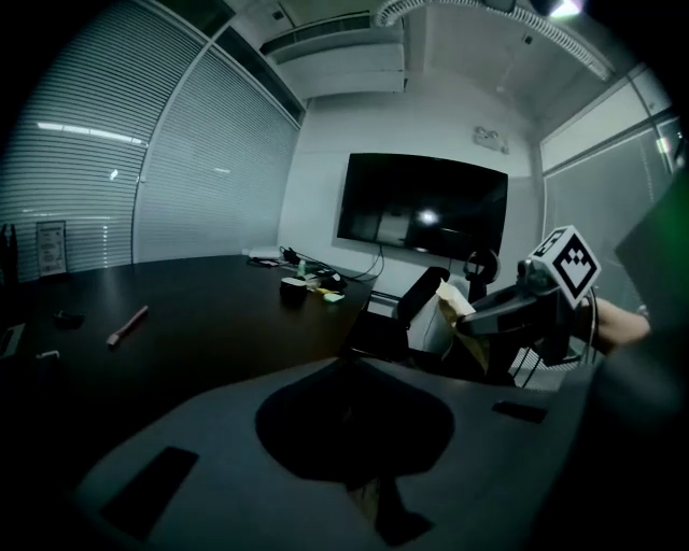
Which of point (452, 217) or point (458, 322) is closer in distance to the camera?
point (458, 322)

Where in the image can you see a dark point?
(355,371)

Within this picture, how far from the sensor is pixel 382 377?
8.1 centimetres

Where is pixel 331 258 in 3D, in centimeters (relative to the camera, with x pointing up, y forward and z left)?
(17.9, 150.5, 15.9)

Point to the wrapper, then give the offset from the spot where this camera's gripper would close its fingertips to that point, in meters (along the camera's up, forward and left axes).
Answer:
(458, 306), offset (0.016, 0.082, -0.139)

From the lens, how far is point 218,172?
2.786 feet

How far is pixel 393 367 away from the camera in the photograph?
89mm

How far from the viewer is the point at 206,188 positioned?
81.2 centimetres

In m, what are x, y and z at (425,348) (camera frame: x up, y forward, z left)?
(-0.718, 1.496, -0.792)

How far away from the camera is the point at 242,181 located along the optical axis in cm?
107.0

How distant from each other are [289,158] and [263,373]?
1.962 metres

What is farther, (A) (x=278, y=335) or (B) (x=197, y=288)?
(B) (x=197, y=288)

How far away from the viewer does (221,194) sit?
93.7cm

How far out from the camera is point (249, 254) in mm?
1260

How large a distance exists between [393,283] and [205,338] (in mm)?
1269

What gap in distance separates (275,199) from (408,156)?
1.295m

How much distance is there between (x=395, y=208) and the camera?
44.88 inches

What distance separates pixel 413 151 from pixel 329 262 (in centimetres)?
127.0

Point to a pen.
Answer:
(129,325)
